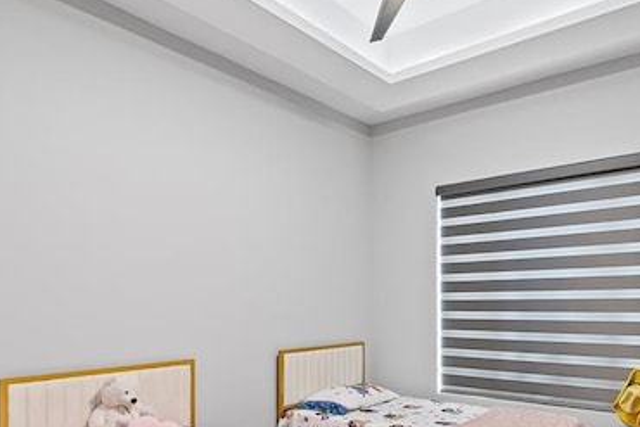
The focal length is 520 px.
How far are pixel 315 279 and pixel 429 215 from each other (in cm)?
115

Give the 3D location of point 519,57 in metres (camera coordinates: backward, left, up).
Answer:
(-3.64, -1.42, 1.09)

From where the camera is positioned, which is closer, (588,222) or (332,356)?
(588,222)

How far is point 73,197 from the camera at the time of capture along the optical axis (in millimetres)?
3116

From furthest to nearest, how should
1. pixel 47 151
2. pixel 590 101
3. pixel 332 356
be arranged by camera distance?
pixel 332 356 > pixel 590 101 > pixel 47 151

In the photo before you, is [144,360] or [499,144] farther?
[499,144]

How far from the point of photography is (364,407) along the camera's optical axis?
3760mm

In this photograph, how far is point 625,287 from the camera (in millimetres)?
3274

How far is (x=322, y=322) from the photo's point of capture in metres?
4.35

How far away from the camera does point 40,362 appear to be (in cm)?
287

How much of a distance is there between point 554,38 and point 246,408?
331cm

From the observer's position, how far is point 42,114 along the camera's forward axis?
3.07 metres

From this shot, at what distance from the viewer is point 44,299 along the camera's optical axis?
2.93 m

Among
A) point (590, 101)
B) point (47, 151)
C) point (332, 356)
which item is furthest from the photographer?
point (332, 356)

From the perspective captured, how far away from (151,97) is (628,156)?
314cm

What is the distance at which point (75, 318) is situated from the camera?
3.02m

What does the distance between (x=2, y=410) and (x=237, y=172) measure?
1994mm

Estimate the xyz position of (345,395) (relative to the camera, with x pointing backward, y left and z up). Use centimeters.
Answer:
(-385, -20, -139)

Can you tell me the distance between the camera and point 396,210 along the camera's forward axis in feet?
15.7

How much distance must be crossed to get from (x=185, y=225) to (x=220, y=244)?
282 millimetres

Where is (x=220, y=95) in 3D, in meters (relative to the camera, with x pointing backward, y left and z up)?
(-3.88, 0.66, 0.79)

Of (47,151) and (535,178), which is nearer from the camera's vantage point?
(47,151)

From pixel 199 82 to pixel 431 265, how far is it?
90.1 inches
